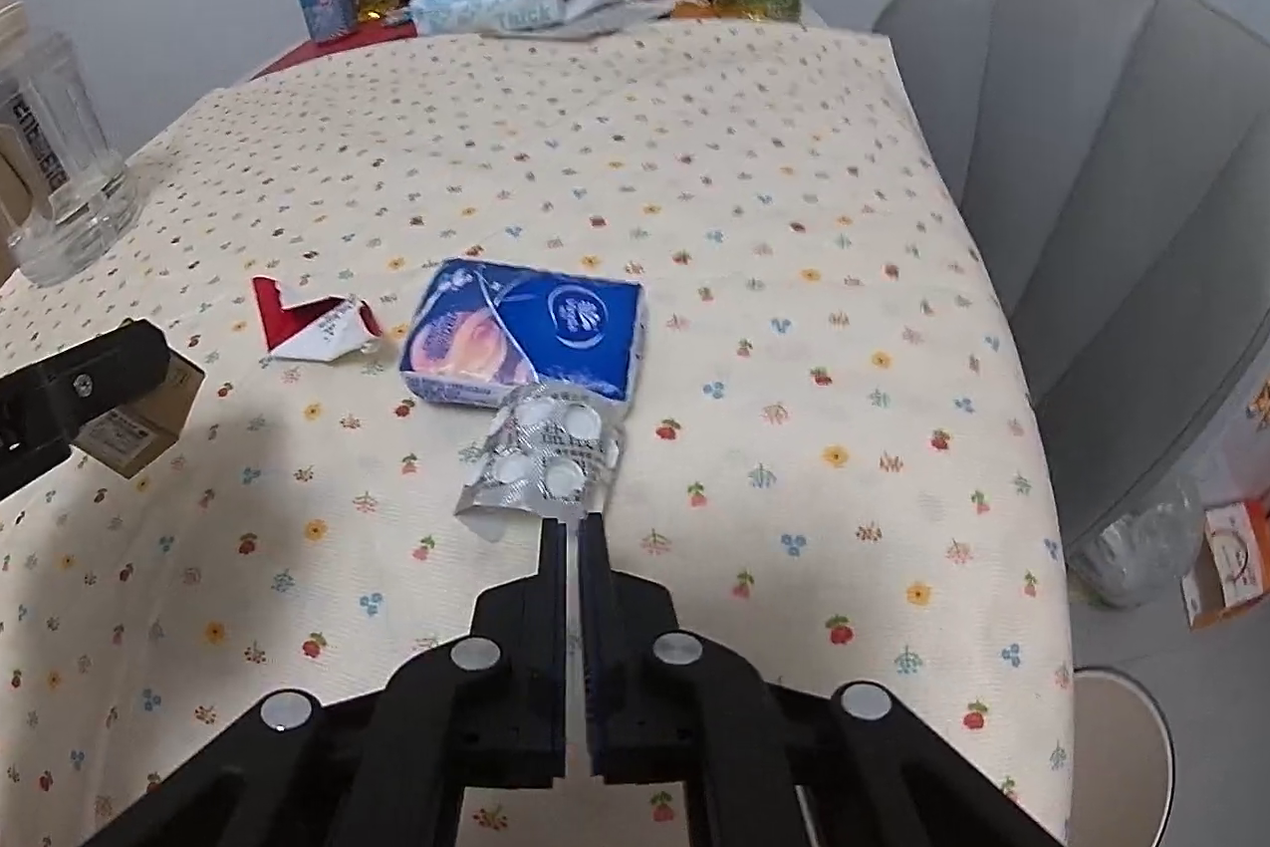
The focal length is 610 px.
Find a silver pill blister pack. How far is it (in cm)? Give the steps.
Pixel: (548, 454)
Edge pixels: (476, 447), (618, 456)
Span in the image = √((618 − 476)² + (456 − 447)²) = 142 px
Actual span ≈ 3.9 cm
Depth = focal length × actual span / span in the image = 610 × 3.9 / 142 = 16.8 cm
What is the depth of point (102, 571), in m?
0.17
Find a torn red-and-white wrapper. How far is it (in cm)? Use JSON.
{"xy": [319, 325], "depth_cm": 23.1}
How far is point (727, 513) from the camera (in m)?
0.17
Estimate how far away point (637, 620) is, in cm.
8.7
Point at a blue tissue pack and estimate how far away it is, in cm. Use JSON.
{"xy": [528, 330], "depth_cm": 19.6}
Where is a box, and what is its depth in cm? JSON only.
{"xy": [149, 424], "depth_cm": 14.4}
